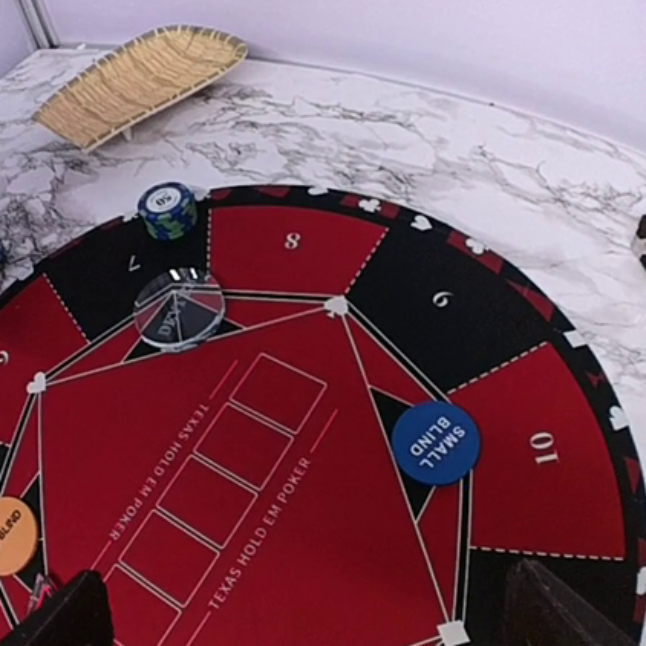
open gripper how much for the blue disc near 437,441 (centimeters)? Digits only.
4.9
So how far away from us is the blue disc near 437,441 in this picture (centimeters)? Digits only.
27.5
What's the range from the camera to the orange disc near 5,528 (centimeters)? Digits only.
26.2
